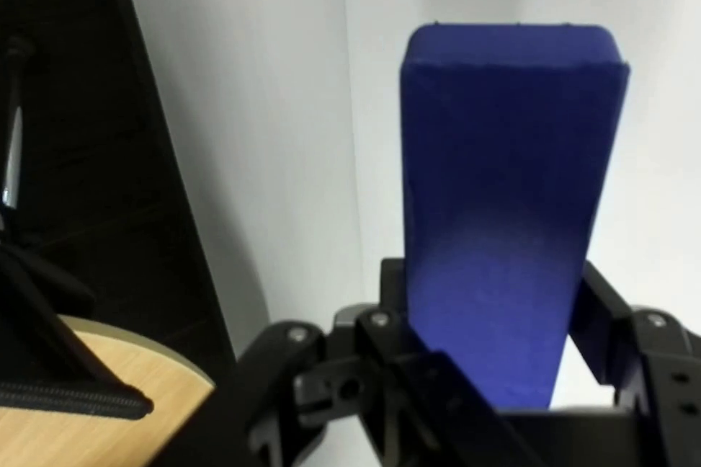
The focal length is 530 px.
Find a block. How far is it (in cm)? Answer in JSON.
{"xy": [498, 187], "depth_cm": 13.5}
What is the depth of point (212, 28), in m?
0.780
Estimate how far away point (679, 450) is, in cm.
7.6
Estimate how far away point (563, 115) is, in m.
0.124
